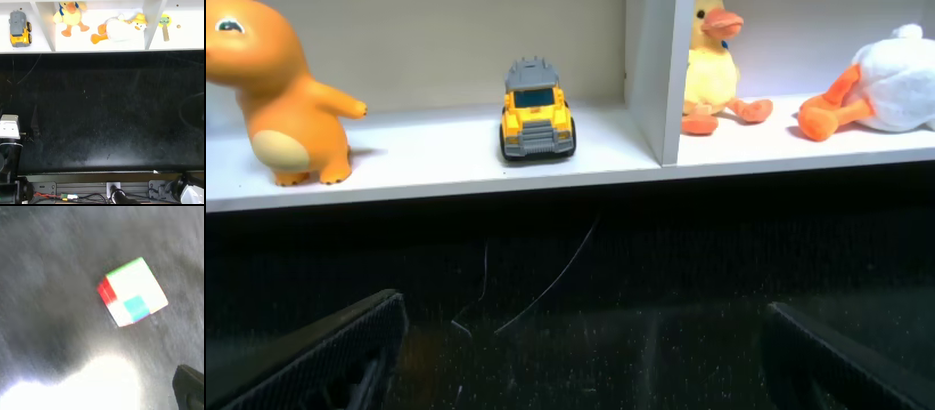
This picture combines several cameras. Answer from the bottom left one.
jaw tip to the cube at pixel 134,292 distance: 5 inches
